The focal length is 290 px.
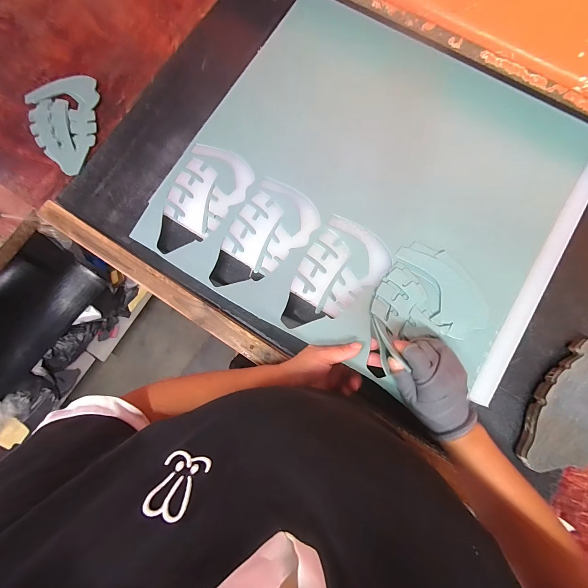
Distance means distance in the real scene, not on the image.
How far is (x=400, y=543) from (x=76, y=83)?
813 mm

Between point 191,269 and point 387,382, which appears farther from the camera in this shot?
point 191,269

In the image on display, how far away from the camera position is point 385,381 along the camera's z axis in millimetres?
373

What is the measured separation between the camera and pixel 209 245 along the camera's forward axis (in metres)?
0.46

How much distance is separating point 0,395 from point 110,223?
3.508 feet

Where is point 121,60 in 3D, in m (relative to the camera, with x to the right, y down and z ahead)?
(-0.328, -0.445, 0.561)

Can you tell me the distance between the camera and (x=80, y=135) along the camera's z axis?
0.53m

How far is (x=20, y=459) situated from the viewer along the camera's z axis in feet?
0.72

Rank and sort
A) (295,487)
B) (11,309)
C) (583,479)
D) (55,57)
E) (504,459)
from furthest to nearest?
1. (11,309)
2. (55,57)
3. (583,479)
4. (504,459)
5. (295,487)

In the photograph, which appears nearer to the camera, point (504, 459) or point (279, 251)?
point (504, 459)

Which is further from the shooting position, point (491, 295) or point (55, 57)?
point (55, 57)

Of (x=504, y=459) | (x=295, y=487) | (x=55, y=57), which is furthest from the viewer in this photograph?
(x=55, y=57)

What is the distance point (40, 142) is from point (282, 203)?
0.47m

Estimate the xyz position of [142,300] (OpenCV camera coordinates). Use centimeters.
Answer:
(-64.3, 2.7, 125.0)

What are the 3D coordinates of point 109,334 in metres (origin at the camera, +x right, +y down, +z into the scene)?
(-0.752, 0.165, 1.202)

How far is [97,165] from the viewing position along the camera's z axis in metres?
0.53

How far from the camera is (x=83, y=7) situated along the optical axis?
1.897 ft

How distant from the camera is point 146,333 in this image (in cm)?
137.7

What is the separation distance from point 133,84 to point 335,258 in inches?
19.99

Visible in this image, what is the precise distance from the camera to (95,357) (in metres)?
1.22

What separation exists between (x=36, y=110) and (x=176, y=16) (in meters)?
0.32

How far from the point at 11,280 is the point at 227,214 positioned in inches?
41.66

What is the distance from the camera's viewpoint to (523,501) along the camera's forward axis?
0.969 feet
